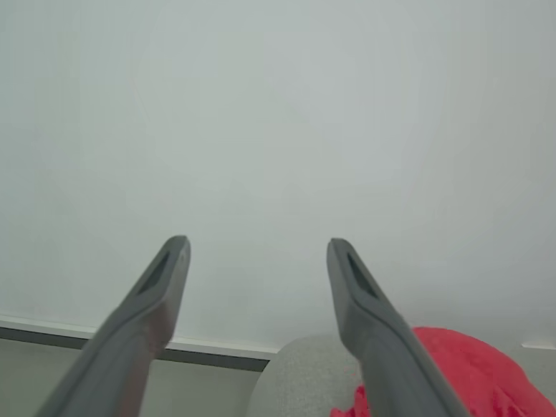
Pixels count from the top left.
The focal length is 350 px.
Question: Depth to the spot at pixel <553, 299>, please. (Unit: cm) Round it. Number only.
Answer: 70

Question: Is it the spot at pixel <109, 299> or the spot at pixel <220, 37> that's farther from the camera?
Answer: spot at pixel <109, 299>

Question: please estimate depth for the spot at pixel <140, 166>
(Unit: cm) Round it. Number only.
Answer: 61

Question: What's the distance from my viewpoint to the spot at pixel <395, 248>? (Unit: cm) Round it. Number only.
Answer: 67

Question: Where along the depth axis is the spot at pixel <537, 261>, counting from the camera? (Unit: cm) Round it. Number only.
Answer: 66

